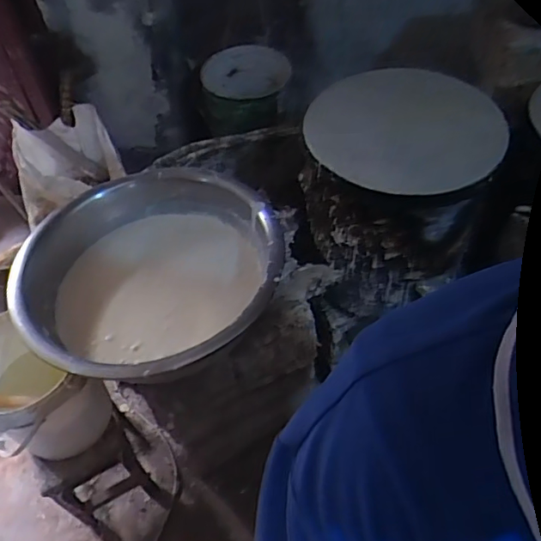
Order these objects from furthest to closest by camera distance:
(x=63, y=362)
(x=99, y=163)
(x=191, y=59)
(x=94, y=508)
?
(x=191, y=59)
(x=99, y=163)
(x=94, y=508)
(x=63, y=362)

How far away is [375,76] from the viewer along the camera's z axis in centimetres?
119.9

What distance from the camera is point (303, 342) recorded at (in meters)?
1.20

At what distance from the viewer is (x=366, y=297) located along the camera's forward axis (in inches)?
49.90

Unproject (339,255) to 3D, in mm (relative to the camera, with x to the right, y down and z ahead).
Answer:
(153, -33, 1201)

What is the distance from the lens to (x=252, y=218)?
1156 mm

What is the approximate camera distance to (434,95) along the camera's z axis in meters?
1.16

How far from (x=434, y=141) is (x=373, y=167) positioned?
0.517 feet

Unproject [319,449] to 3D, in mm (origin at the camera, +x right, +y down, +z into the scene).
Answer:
(22, 78, 237)

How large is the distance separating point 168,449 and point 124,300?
673 millimetres

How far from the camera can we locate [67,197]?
146.5 centimetres

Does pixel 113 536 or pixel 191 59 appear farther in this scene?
pixel 191 59

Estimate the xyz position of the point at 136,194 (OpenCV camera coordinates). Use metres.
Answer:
(-0.299, -0.170, 1.214)

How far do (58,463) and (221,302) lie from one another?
56.6cm

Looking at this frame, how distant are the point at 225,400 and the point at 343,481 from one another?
1041 mm

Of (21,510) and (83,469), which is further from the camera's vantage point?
(21,510)

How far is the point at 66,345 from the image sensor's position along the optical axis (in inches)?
39.85

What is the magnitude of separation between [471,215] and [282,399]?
703mm

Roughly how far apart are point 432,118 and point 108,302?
761mm

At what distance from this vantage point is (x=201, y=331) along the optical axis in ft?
3.52

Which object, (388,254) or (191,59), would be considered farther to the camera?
(191,59)

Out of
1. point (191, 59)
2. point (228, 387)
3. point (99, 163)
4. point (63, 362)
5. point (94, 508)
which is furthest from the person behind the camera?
point (191, 59)

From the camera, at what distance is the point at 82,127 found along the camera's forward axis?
1.56m
